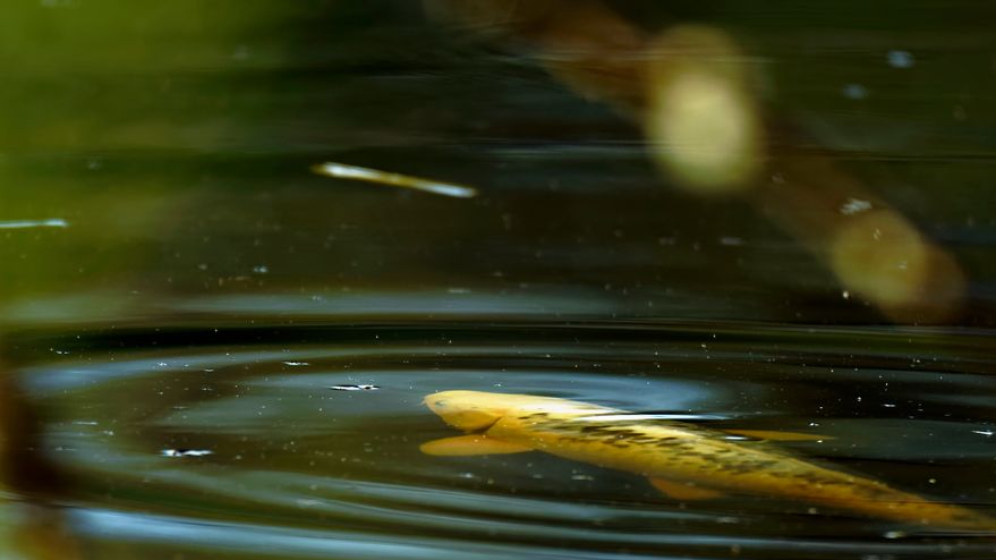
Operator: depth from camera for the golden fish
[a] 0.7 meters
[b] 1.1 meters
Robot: [b]
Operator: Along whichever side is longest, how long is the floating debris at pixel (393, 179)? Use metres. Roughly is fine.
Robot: 0.1 meters.
